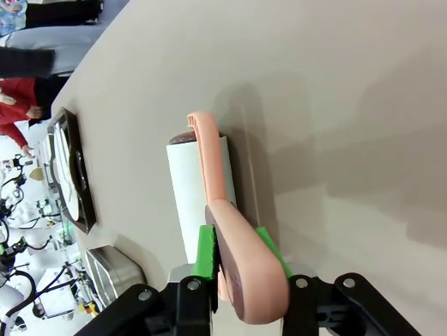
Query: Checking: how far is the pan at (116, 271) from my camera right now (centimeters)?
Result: 44.1
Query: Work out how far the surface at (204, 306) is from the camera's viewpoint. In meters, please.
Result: 0.094
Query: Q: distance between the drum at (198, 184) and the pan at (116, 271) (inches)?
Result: 12.7
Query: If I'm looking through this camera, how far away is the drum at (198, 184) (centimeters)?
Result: 19.9
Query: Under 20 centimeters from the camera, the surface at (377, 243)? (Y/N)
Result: Y
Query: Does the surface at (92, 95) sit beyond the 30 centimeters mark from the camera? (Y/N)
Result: Y
